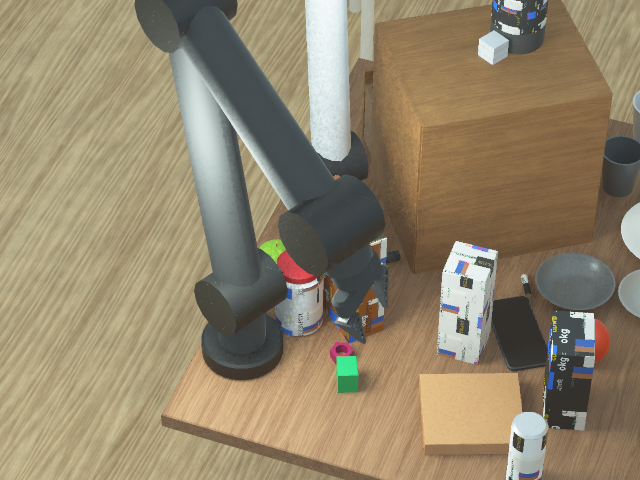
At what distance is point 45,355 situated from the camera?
14.190ft

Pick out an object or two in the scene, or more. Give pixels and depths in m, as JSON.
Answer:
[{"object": "bowl", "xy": [575, 281], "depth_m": 3.449}, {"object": "block", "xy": [493, 47], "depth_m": 3.318}]

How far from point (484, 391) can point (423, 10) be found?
2.047 m

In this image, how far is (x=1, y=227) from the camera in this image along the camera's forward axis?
4.590 metres

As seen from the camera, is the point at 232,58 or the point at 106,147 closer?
the point at 232,58

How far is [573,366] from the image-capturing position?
3127 mm

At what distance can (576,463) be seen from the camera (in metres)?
3.183

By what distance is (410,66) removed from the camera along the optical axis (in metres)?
3.335

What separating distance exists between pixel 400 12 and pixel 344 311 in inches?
92.20

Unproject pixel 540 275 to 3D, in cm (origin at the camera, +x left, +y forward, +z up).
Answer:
(-36.1, 343.5, -5.8)

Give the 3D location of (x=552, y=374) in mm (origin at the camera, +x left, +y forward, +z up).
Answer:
(-348, 3143, -201)

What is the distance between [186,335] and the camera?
4.368 meters

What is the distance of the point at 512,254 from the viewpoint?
137.40 inches

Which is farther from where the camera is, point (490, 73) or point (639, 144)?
point (639, 144)

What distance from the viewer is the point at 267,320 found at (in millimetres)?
3339

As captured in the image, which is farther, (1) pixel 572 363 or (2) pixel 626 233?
(2) pixel 626 233

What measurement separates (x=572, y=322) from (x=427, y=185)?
1.116 ft

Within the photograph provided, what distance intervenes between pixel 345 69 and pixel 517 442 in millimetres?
655
